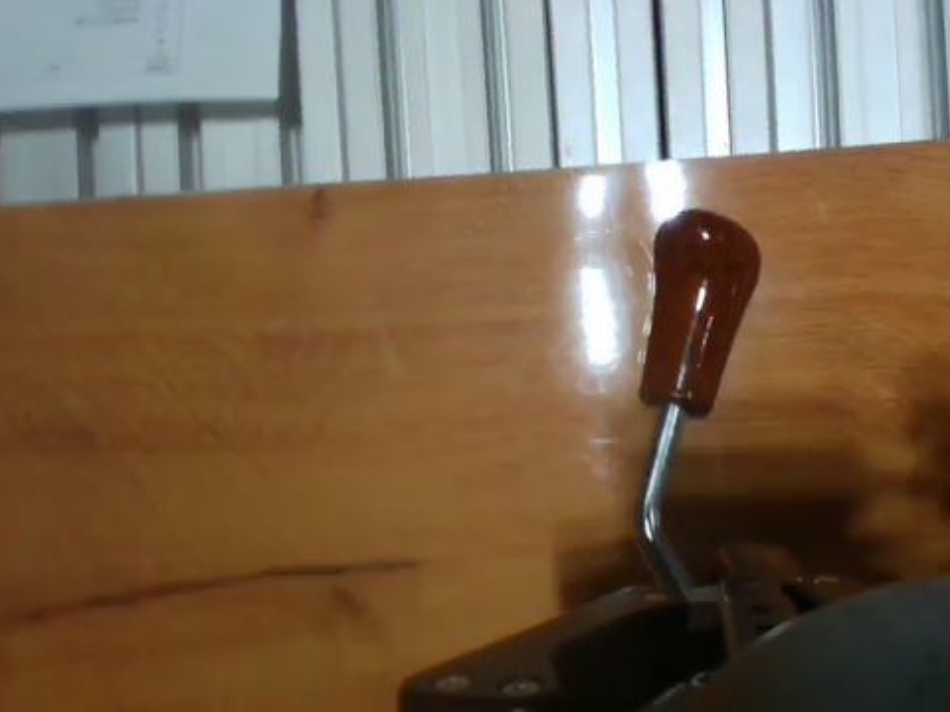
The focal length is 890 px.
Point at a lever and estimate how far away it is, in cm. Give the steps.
Position in the image: (705, 248)
Edges: (643, 553), (715, 215)
Size in the image = sqrt((715 - 643)^2 + (553 - 215)^2) = 346 px
Physical size: about 14.1 cm
Distance from the camera = focal length * physical size / size in the image = 890 * 14.1 / 346 = 36.3 cm
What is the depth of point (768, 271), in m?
0.376
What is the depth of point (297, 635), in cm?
38.3
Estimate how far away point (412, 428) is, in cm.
38.2
